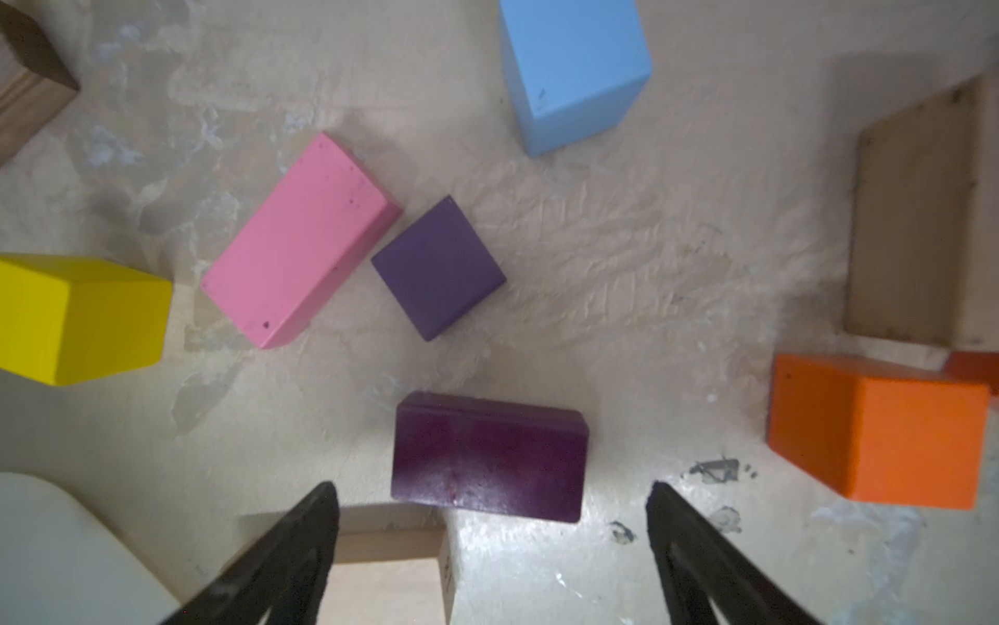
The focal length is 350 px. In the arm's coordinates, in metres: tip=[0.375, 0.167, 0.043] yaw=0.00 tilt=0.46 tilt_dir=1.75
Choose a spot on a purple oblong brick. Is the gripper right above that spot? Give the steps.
Purple oblong brick: at (488, 457)
Going straight down, the gripper lands at: (500, 482)
Gap right in the picture: about -0.004 m
Gap up in the picture: about 0.008 m
Picture right, in the arm's axes = (cos(yaw), sin(yaw)) = (cos(0.00), sin(0.00)) = (1.000, 0.000)
Picture up, in the arm's axes = (-sin(yaw), cos(yaw)) = (0.000, 1.000)
Move = gap right * picture right + gap up * picture up = -0.004 * (1.000, 0.000) + 0.008 * (0.000, 1.000) = (-0.004, 0.008) m
Target = tip + move = (0.375, 0.167) + (-0.004, 0.008) = (0.371, 0.175) m
Length of the move = sqrt((-0.004)^2 + 0.008^2) = 0.009 m
Lined up (within 0.02 m)? 0.009 < 0.02, so yes
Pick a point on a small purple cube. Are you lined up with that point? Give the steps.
Small purple cube: at (437, 269)
Going straight down, the gripper lands at: (500, 482)
Gap right in the picture: about -0.019 m
Gap up in the picture: about 0.062 m
Picture right, in the arm's axes = (cos(yaw), sin(yaw)) = (cos(0.00), sin(0.00)) = (1.000, 0.000)
Picture up, in the arm's axes = (-sin(yaw), cos(yaw)) = (0.000, 1.000)
Move = gap right * picture right + gap up * picture up = -0.019 * (1.000, 0.000) + 0.062 * (0.000, 1.000) = (-0.019, 0.062) m
Target = tip + move = (0.375, 0.167) + (-0.019, 0.062) = (0.356, 0.229) m
Length of the move = sqrt((-0.019)^2 + 0.062^2) = 0.065 m
Lined up (within 0.02 m)? 0.065 >= 0.02, so no
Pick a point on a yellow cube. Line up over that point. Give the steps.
Yellow cube: at (80, 318)
Going straight down, the gripper lands at: (500, 482)
Gap right in the picture: about -0.123 m
Gap up in the picture: about 0.047 m
Picture right, in the arm's axes = (cos(yaw), sin(yaw)) = (cos(0.00), sin(0.00)) = (1.000, 0.000)
Picture up, in the arm's axes = (-sin(yaw), cos(yaw)) = (0.000, 1.000)
Move = gap right * picture right + gap up * picture up = -0.123 * (1.000, 0.000) + 0.047 * (0.000, 1.000) = (-0.123, 0.047) m
Target = tip + move = (0.375, 0.167) + (-0.123, 0.047) = (0.252, 0.214) m
Length of the move = sqrt((-0.123)^2 + 0.047^2) = 0.132 m
Lined up before moving (within 0.02 m)? 0.132 >= 0.02, so no
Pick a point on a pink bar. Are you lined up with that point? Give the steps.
Pink bar: at (301, 244)
Going straight down, the gripper lands at: (500, 482)
Gap right in the picture: about -0.062 m
Gap up in the picture: about 0.069 m
Picture right, in the arm's axes = (cos(yaw), sin(yaw)) = (cos(0.00), sin(0.00)) = (1.000, 0.000)
Picture up, in the arm's axes = (-sin(yaw), cos(yaw)) = (0.000, 1.000)
Move = gap right * picture right + gap up * picture up = -0.062 * (1.000, 0.000) + 0.069 * (0.000, 1.000) = (-0.062, 0.069) m
Target = tip + move = (0.375, 0.167) + (-0.062, 0.069) = (0.313, 0.236) m
Length of the move = sqrt((-0.062)^2 + 0.069^2) = 0.093 m
Lined up (within 0.02 m)? 0.093 >= 0.02, so no
